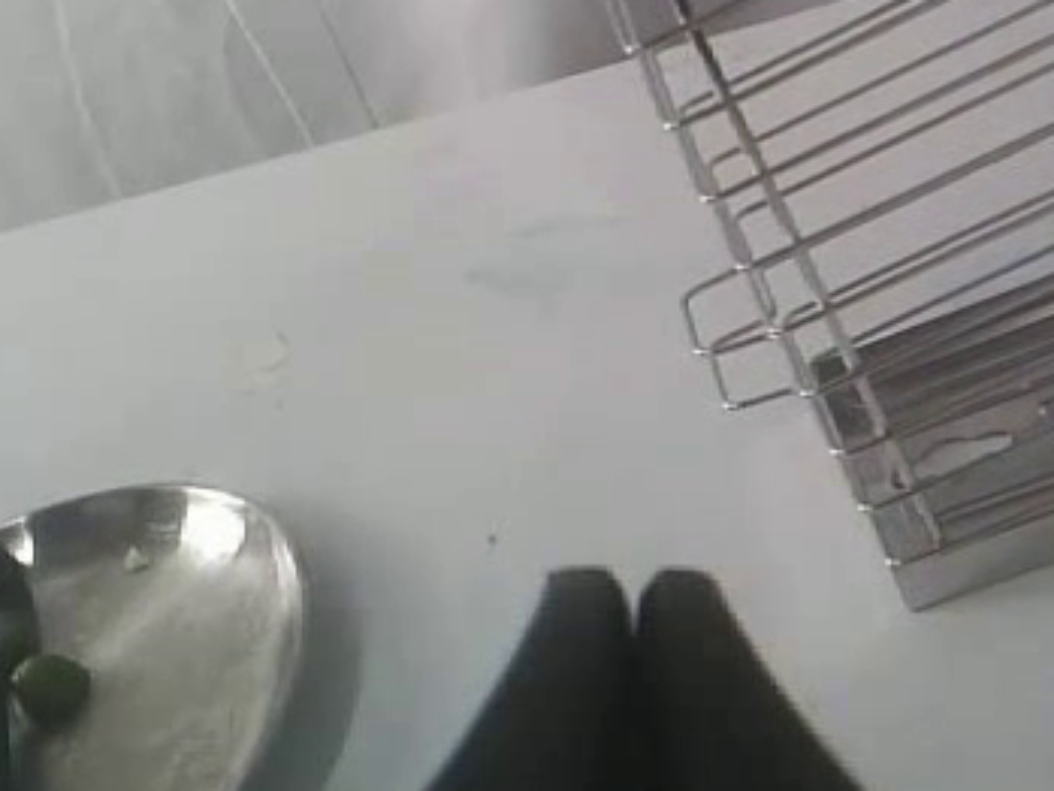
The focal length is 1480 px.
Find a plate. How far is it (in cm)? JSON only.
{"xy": [167, 587], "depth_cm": 52.4}
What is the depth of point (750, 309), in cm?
55.9
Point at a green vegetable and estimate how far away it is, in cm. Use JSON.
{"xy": [52, 686], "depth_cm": 48.5}
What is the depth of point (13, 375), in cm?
75.8
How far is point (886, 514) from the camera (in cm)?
42.6
